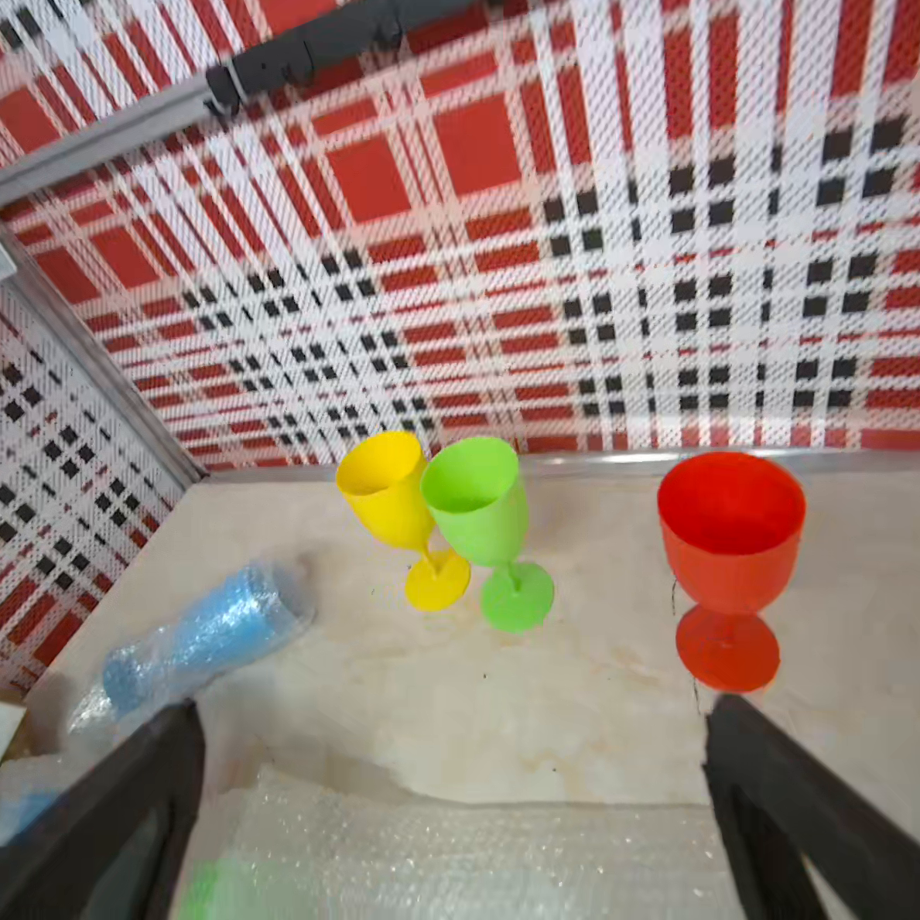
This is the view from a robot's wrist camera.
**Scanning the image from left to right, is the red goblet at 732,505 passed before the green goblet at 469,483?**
no

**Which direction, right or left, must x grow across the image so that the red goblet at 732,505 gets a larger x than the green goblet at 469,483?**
right

